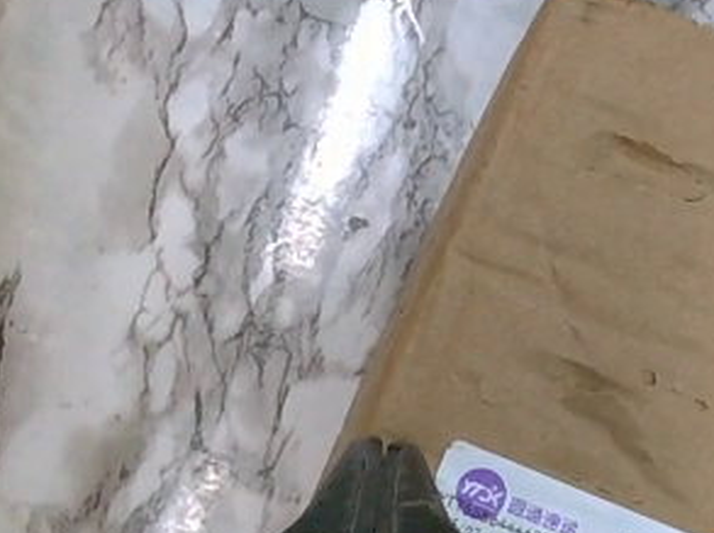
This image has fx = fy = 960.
<question>the camera and the surface at (300, 8) more than 76cm apart? Answer yes or no.</question>
<answer>No</answer>
<question>Distance of the surface at (318, 522) relative to the surface at (300, 8)?</question>
<answer>About 27.8cm</answer>
<question>What's the camera depth reading for the surface at (666, 203)?</question>
<answer>About 15.6cm</answer>
<question>The surface at (318, 522) and the surface at (81, 18): which of them is farther from the lens?</question>
<answer>The surface at (81, 18)</answer>
<question>Find which of the surface at (427, 57) and the surface at (654, 222) lies farther from the camera.</question>
<answer>The surface at (427, 57)</answer>
<question>i need the depth for the surface at (303, 444)</question>
<answer>About 33.1cm</answer>
